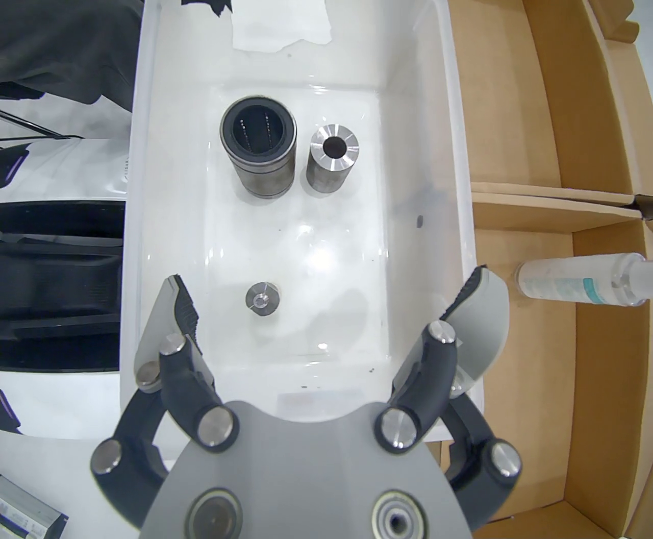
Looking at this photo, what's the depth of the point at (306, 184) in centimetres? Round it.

23 centimetres.

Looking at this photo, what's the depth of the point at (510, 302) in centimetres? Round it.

24 centimetres.

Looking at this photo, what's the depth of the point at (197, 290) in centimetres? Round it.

21 centimetres.

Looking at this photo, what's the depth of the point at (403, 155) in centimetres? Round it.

21 centimetres.

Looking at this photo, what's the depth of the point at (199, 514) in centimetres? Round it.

4 centimetres.

